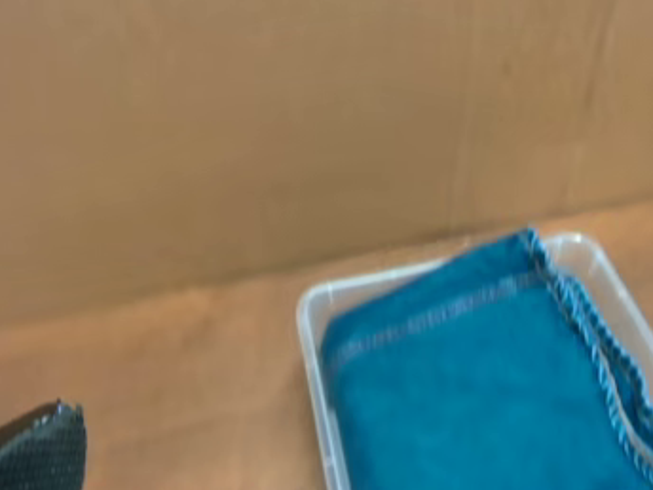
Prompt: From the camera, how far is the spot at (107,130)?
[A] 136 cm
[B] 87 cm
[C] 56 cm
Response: [C]

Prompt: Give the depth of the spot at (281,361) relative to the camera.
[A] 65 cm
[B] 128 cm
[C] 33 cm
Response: [A]

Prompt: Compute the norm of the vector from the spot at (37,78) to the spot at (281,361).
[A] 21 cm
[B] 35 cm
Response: [B]

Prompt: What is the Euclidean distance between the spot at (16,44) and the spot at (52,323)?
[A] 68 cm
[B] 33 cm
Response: [B]

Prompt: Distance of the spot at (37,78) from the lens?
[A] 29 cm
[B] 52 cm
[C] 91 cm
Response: [B]

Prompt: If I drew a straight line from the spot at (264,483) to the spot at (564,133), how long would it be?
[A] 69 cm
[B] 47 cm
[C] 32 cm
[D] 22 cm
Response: [B]

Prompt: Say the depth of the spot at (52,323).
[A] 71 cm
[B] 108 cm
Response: [A]

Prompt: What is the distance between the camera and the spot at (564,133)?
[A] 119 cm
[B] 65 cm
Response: [B]

